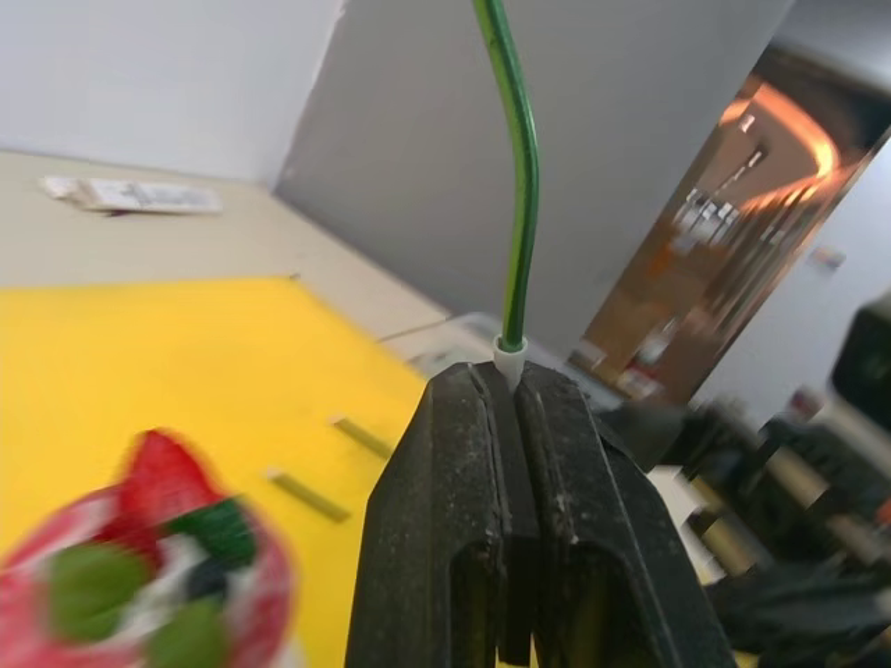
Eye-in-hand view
the strawberry at pixel [164, 486] depth: 16 cm
width of the strawberry at pixel [164, 486] in scene: 3 cm
